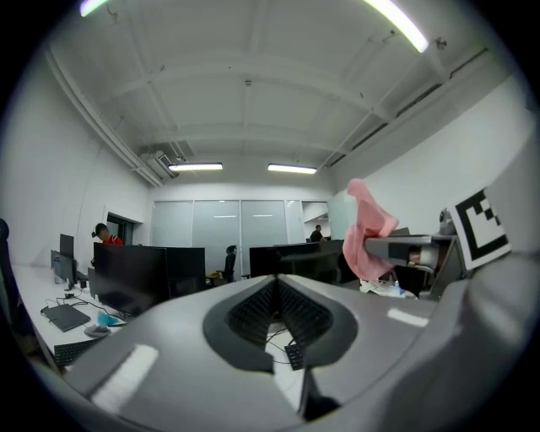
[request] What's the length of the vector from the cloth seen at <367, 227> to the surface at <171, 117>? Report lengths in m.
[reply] 3.30 metres.
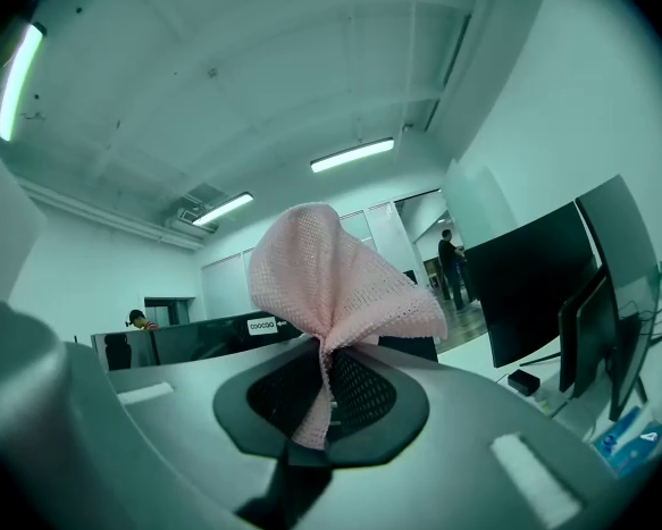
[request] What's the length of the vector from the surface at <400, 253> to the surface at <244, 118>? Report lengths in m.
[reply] 2.97 metres.
